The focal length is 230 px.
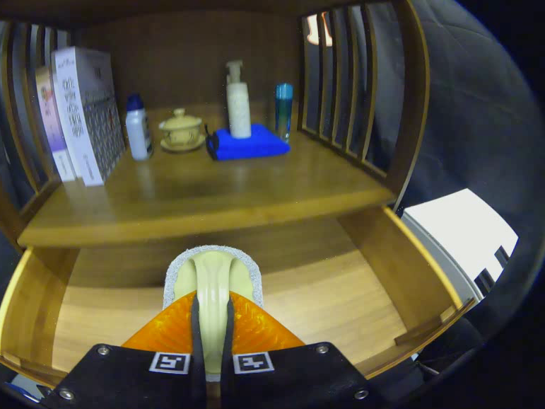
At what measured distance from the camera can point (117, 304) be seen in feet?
0.746

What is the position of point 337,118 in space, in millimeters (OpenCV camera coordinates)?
(133, -182, 405)

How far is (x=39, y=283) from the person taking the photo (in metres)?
0.158

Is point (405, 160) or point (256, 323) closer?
point (256, 323)

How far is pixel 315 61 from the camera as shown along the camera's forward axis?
0.407 meters

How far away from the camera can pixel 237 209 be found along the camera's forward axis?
10.46 inches

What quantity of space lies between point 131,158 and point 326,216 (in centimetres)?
34.6

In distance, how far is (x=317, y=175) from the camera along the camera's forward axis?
0.351m

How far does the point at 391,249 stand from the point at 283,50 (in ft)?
1.613

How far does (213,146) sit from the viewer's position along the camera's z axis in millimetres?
384

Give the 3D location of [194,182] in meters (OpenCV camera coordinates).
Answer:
(-0.108, -0.036, 0.307)

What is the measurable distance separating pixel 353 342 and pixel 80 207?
41.1cm

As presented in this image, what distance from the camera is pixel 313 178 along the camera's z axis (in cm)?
34.0

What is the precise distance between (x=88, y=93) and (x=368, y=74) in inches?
16.45

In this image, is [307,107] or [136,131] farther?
[307,107]

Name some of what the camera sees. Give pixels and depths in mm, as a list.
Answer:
- brush [213,279]: 137 mm
- pump bottle [238,102]: 387 mm
- desk [206,208]: 261 mm
- pulled-out drawer [354,300]: 288 mm

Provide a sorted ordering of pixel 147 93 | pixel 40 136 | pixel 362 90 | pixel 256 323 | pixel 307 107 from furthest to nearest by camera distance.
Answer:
pixel 307 107 > pixel 147 93 > pixel 362 90 > pixel 40 136 > pixel 256 323

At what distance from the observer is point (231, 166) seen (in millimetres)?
353
